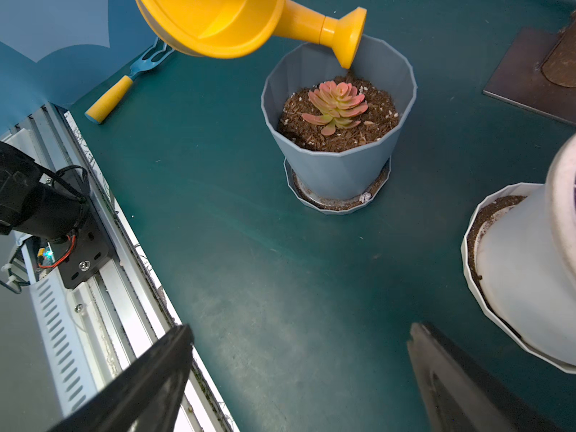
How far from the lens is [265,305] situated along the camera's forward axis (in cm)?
28.9

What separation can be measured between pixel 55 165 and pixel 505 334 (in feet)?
2.240

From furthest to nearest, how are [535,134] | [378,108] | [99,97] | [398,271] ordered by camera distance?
[99,97], [535,134], [398,271], [378,108]

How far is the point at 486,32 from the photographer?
367 millimetres

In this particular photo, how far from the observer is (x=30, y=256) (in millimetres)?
382

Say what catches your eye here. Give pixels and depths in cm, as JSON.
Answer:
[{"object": "pink-green succulent", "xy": [337, 103], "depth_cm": 24.2}, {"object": "small fork", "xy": [123, 87], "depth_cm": 47.2}, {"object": "yellow watering can", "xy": [220, 26], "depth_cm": 15.7}, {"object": "white pot", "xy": [535, 284], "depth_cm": 17.4}, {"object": "grey-blue pot", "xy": [340, 168], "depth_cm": 21.3}]

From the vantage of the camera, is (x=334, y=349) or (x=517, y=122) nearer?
(x=334, y=349)

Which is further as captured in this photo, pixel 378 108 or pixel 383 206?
pixel 383 206

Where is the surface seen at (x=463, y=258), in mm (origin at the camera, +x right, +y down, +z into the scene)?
(191, 42, 258)

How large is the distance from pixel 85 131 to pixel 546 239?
65.7cm

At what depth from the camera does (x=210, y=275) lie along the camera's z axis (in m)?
0.315

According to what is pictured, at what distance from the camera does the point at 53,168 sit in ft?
1.421

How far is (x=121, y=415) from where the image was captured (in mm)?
60

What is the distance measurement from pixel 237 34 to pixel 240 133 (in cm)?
23.2

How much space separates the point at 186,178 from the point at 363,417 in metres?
0.354

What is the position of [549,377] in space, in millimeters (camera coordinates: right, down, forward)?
(236, 136, 217)

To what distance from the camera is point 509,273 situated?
0.651 feet

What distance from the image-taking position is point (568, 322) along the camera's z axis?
16.2cm
